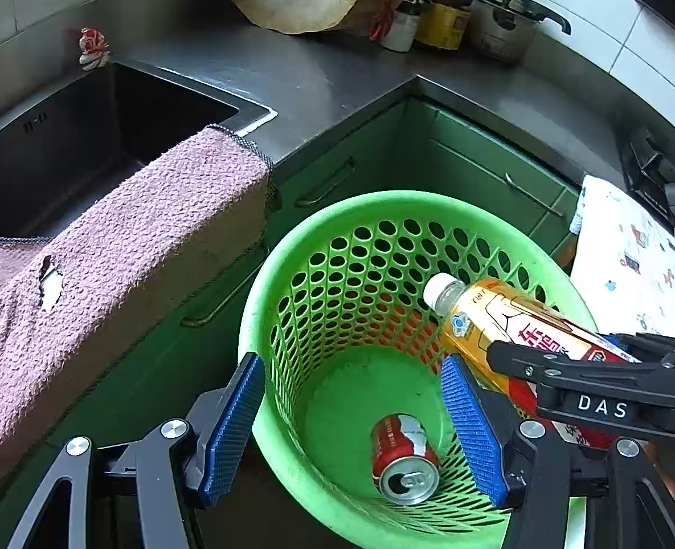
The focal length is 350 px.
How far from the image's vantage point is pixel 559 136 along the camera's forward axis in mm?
504

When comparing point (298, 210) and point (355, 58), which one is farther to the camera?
point (355, 58)

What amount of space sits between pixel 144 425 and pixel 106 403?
3.73 inches

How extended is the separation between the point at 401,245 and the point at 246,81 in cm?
31.1

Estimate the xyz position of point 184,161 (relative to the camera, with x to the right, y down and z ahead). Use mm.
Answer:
(-142, -103, 291)

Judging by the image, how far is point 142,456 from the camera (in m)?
0.065

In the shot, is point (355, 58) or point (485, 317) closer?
point (485, 317)

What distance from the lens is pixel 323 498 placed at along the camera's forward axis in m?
0.144

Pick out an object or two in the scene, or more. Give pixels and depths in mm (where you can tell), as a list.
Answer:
- pink towel (83, 301): 203 mm
- red can (405, 458)
- steel sink (66, 141): 419 mm

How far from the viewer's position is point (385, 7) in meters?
0.441

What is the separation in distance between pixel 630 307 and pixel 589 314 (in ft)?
0.334

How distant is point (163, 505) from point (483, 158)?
24.86 inches

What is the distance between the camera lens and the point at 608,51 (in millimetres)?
595

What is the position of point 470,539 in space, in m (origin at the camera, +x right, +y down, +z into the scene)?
(0.068, 0.140, 0.137)

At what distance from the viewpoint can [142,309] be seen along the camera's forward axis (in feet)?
0.783

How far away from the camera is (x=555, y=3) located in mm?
596

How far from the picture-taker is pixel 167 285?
0.836ft

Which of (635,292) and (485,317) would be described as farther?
(635,292)
